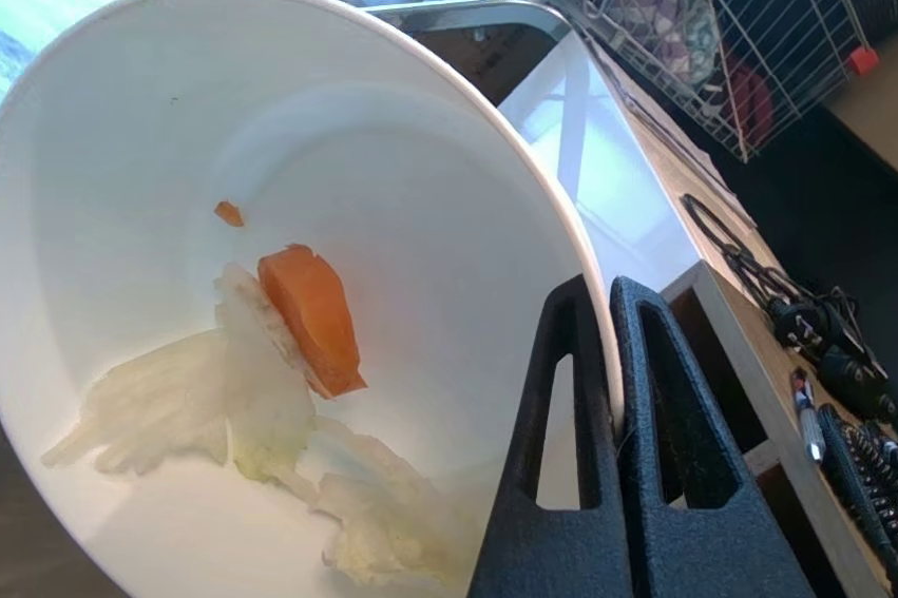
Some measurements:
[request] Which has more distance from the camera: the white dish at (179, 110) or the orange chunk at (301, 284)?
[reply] orange chunk
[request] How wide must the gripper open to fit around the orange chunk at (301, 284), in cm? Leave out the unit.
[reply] 1.4
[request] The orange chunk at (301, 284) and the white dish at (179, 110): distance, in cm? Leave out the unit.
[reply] 4.3
